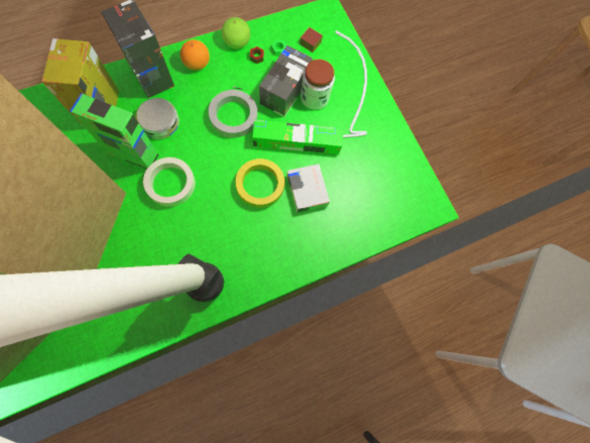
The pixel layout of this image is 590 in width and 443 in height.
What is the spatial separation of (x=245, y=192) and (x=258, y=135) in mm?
125

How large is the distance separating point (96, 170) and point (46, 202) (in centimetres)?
12.7

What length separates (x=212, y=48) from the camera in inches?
36.17

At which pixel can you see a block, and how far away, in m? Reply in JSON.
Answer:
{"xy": [311, 39], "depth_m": 0.916}

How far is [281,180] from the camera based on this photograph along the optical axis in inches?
32.21

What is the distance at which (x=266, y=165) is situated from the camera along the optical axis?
826 millimetres

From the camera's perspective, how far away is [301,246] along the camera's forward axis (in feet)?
2.651

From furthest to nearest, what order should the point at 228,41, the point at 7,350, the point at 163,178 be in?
the point at 228,41, the point at 163,178, the point at 7,350

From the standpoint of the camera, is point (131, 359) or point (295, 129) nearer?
point (131, 359)

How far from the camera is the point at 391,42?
190.4 centimetres

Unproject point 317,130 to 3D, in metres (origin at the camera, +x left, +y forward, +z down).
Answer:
(-0.048, 0.835, -0.196)

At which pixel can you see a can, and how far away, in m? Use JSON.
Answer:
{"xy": [157, 118], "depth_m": 0.824}

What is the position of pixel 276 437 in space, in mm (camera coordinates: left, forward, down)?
(66, 1414, 785)

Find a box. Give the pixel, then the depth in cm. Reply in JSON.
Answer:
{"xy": [139, 46], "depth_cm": 73.4}

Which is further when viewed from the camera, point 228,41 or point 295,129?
point 228,41

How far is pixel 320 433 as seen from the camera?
1.427 metres

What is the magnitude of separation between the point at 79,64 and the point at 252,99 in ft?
1.110

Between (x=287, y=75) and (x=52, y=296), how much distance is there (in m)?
0.695

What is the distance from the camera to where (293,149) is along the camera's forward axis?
86.3cm

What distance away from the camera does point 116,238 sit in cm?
78.7
